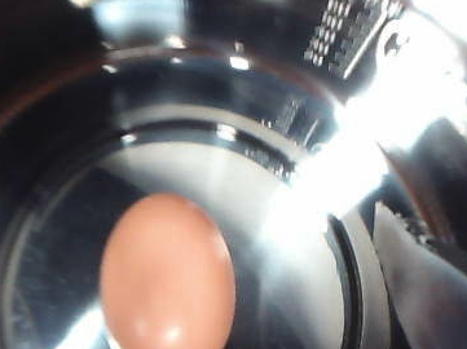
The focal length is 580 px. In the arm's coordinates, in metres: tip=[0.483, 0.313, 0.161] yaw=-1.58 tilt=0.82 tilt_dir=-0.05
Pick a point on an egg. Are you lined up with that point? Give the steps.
Egg: pixel (168, 288)
Going straight down, the gripper lands at: (173, 266)
Error right in the image ~ -0.001 m
Error up in the image ~ -0.006 m
Image right, in the arm's axes = (cos(yaw), sin(yaw)) = (cos(-1.58), sin(-1.58)) = (-0.009, -1.000)
Image up, in the arm's axes = (-sin(yaw), cos(yaw)) = (1.000, -0.009)
Move = error right * image right + error up * image up = -0.001 * (-0.009, -1.000) + (-0.006) * (1.000, -0.009) = (-0.006, 0.001) m
Goal = tip + move = (0.483, 0.313) + (-0.006, 0.001) = (0.477, 0.314) m
Distance to move = sqrt((-0.006)**2 + 0.001**2) = 0.006 m
Lined up (within 0.02 m)? 0.006 < 0.02, so yes
